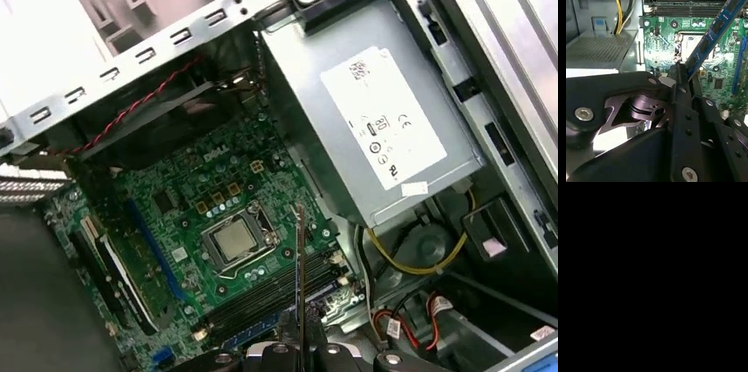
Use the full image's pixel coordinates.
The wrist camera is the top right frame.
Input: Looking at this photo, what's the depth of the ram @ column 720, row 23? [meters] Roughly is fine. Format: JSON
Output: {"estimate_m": 0.14}
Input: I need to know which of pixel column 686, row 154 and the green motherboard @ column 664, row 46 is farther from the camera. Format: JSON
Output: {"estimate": "green motherboard @ column 664, row 46"}
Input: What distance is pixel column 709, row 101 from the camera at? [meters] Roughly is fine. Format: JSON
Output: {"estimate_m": 0.13}
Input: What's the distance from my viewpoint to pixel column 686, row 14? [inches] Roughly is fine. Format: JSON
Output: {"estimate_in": 12}
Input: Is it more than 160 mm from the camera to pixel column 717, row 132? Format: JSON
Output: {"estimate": false}
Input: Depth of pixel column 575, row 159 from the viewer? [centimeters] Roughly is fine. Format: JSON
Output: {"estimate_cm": 7}
